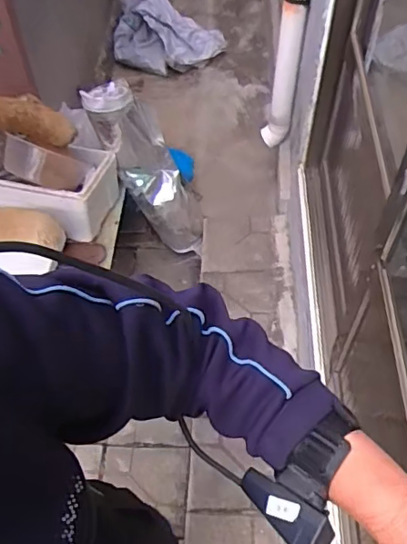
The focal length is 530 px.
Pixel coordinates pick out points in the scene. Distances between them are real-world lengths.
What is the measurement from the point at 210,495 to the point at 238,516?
0.08 metres

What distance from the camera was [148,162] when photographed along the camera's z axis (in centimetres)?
163.9

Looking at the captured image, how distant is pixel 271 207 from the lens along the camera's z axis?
201.2cm

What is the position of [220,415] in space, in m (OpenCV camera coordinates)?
(0.013, 0.108, 0.393)

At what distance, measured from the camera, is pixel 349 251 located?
1.27 meters

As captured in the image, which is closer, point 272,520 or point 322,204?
point 272,520

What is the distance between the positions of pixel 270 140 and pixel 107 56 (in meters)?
1.07

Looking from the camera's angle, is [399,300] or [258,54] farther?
[258,54]

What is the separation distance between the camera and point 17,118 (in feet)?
4.73

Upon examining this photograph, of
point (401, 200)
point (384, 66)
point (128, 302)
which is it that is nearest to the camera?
point (128, 302)

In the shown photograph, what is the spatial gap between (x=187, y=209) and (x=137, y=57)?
1198 millimetres

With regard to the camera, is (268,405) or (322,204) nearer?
(268,405)

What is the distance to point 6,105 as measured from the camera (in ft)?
4.70

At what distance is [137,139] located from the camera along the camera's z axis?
62.35 inches

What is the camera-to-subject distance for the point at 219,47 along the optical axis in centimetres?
270.7

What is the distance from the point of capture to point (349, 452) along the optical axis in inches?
13.53

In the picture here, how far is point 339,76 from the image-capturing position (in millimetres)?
1403

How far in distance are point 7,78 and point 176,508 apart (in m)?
1.23

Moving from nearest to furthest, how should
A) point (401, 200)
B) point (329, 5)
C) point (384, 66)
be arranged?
point (401, 200), point (329, 5), point (384, 66)

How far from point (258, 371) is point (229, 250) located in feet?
4.78

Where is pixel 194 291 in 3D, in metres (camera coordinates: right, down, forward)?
(-0.007, 0.015, 0.412)

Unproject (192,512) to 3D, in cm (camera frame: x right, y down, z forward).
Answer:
(-2.6, 57.2, 123.2)

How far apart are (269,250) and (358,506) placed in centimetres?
142.4
